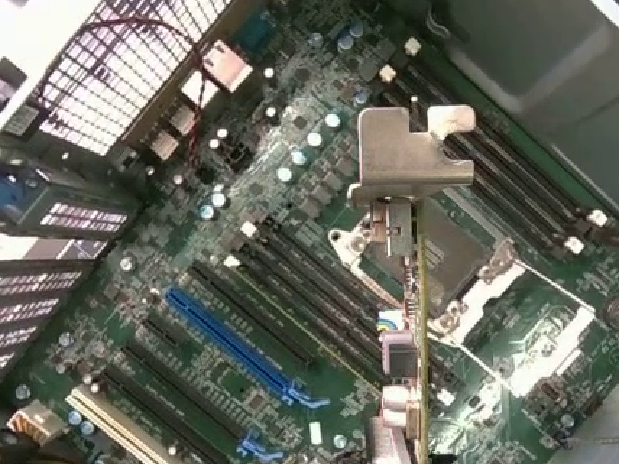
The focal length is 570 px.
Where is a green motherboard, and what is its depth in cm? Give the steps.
Location: (242, 220)
Edge pixels: (155, 168), (546, 461)
Apparent span = √((546 - 155)² + (461 - 168)²) = 489 px
True span ≈ 29.3 cm
Depth = focal length × true span / apparent span = 570 × 29.3 / 489 = 34.2 cm
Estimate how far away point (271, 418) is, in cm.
34.3
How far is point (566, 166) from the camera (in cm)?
33.2
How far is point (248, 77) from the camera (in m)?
0.302
